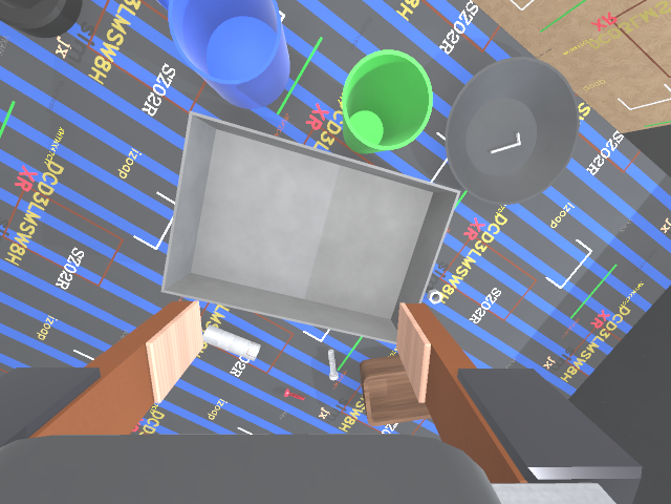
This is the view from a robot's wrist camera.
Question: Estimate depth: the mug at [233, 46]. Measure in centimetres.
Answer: 29.6 centimetres

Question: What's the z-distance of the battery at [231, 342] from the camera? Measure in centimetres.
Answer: 35.1 centimetres

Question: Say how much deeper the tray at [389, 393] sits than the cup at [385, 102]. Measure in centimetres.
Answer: 11.6 centimetres

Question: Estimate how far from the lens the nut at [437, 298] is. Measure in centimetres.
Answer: 37.1 centimetres

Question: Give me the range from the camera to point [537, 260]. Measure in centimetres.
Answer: 37.2 centimetres

